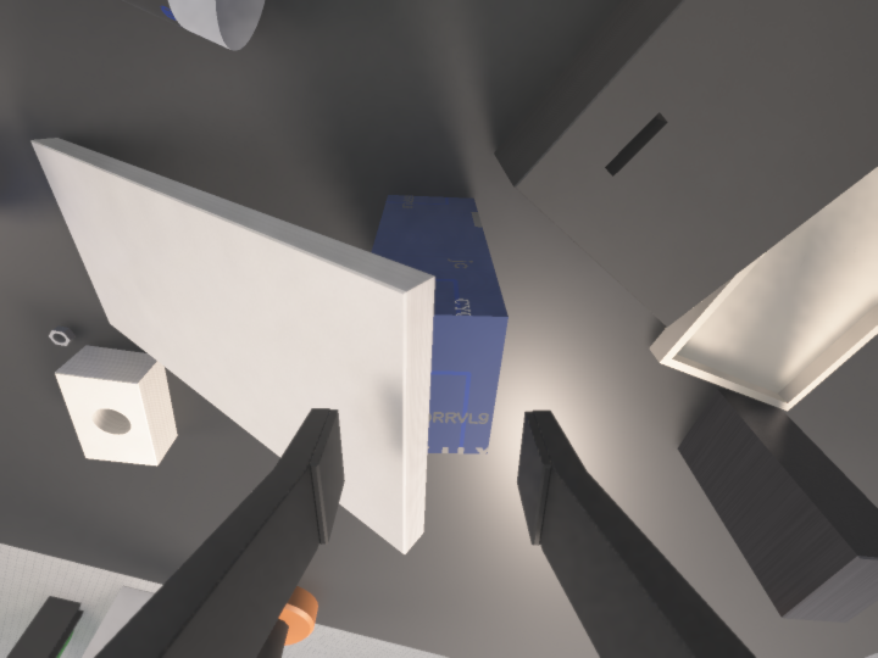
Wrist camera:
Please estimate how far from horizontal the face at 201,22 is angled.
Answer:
About 50 degrees.
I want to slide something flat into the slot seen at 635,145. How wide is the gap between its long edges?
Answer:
About 0.005 m.
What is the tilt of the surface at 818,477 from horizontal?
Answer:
About 90 degrees.
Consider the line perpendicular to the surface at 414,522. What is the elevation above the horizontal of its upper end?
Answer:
About 37 degrees.
